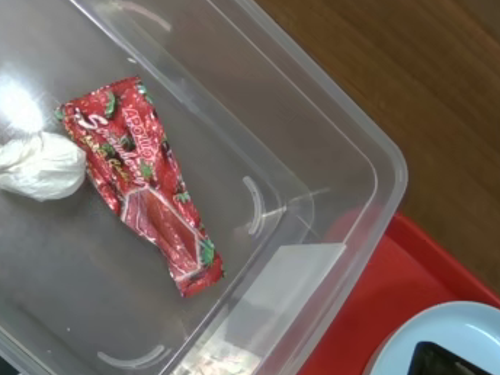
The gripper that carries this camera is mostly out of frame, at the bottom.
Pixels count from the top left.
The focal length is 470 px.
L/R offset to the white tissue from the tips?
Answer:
7.7 cm left.
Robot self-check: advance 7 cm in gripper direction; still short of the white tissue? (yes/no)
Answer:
Yes.
